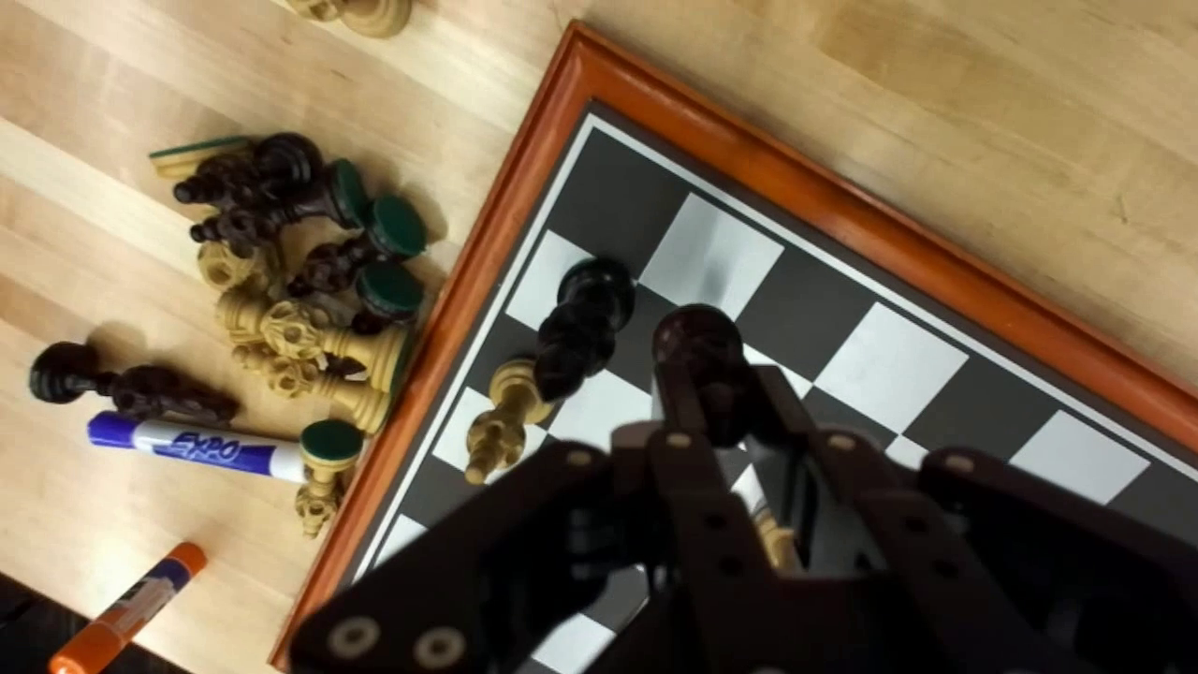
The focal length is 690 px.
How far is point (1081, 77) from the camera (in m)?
0.23
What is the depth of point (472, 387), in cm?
29.0
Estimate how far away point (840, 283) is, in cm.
25.3
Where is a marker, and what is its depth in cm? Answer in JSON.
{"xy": [181, 441], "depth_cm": 33.0}
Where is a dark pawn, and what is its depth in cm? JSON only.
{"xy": [588, 330], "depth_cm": 21.5}
